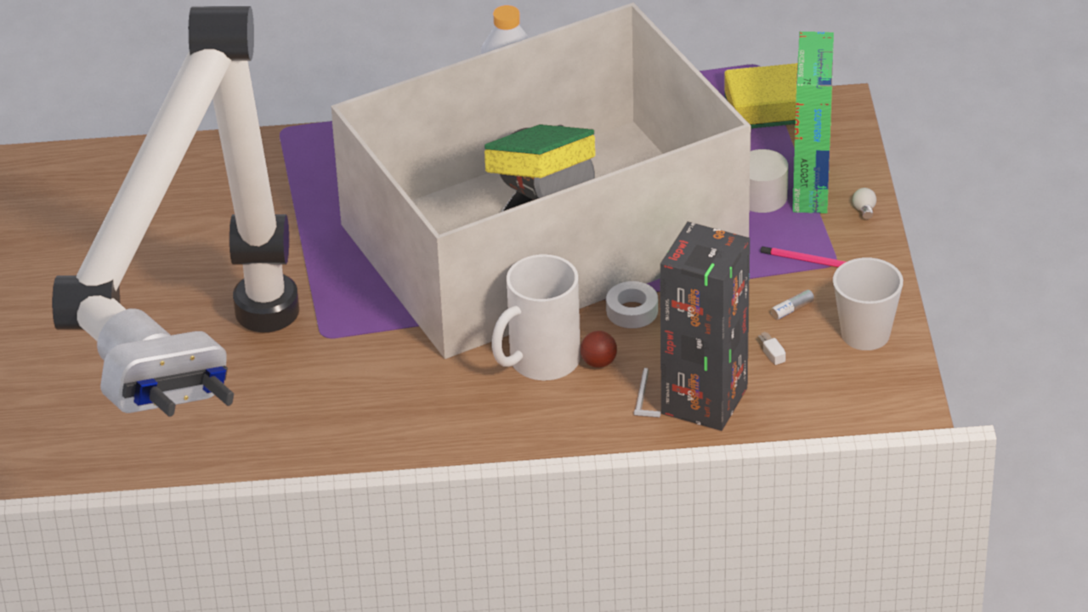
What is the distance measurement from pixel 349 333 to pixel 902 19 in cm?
170.5

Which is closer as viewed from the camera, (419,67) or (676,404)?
(676,404)

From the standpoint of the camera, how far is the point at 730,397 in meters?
3.553

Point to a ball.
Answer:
[598,348]

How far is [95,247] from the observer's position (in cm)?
333.5

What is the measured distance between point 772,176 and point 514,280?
0.366m

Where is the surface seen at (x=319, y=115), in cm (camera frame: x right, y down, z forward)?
(-33.3, -28.2, 500.7)

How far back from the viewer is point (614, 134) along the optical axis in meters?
3.931

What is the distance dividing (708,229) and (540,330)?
0.225 m

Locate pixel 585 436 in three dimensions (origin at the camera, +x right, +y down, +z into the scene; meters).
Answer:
(0.043, 0.137, 3.558)

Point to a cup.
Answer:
(867,301)

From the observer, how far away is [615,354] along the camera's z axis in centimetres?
362.4

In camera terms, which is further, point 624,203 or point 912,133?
point 912,133

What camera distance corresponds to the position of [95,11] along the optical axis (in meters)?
5.217

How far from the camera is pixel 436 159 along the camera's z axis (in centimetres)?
383.2

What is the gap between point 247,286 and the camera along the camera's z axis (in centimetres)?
367.5

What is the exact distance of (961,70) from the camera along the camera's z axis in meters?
5.044

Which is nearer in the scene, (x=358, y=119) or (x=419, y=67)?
(x=358, y=119)

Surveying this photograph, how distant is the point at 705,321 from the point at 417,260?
34.6cm
